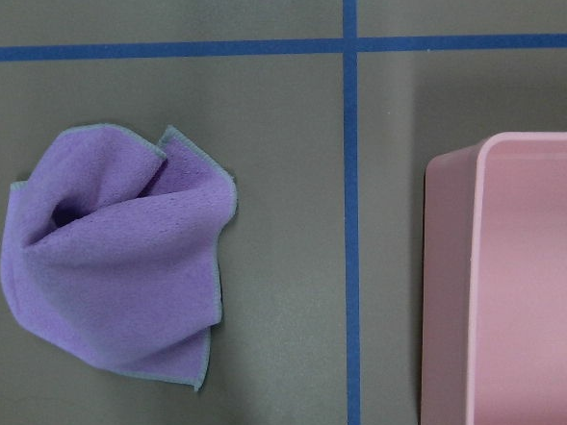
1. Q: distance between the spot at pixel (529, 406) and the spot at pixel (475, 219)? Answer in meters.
0.205 meters
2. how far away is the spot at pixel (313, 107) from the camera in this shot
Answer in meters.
0.322 meters
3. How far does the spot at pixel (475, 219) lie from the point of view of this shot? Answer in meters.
0.231 meters
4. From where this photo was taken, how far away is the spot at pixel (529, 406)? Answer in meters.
0.345 meters
